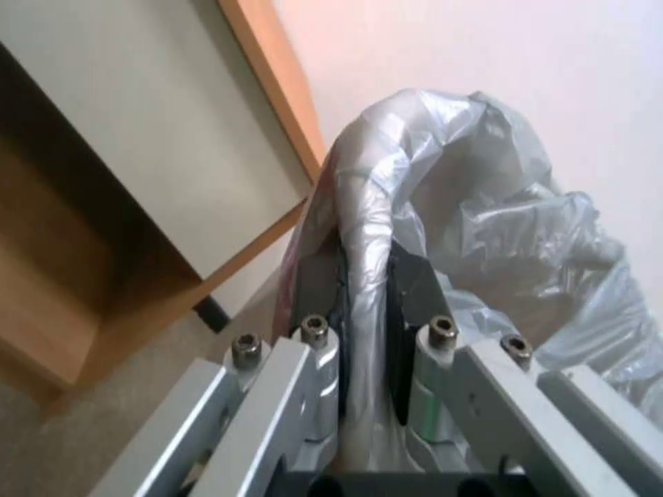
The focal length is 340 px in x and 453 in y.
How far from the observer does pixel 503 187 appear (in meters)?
0.167

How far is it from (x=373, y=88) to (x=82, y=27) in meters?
0.470

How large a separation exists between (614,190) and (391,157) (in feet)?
2.772

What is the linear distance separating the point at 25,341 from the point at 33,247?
0.322 ft

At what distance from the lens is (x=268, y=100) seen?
11.06 inches

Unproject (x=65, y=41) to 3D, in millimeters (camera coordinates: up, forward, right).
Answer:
(115, 244, -194)

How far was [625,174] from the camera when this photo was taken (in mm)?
690

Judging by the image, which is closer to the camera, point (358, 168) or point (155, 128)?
point (358, 168)

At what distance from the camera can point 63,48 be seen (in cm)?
24.6

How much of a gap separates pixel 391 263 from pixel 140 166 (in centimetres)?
26.6

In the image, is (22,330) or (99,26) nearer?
(99,26)

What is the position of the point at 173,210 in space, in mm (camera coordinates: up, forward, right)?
(28, 318, -149)

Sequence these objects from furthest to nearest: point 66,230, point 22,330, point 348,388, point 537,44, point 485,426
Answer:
point 537,44 > point 66,230 > point 22,330 > point 348,388 > point 485,426

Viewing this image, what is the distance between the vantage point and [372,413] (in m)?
0.102

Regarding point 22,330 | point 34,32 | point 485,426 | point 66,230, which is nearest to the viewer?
point 485,426

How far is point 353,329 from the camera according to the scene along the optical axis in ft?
0.350

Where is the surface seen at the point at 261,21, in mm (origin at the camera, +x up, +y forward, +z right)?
(163, 318, -66)

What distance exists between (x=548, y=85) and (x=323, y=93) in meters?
0.456

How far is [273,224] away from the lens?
0.344 m

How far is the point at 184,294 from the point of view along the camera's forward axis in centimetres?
38.1

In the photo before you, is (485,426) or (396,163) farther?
(396,163)

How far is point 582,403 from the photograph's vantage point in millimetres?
73

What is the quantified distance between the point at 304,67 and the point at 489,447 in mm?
585
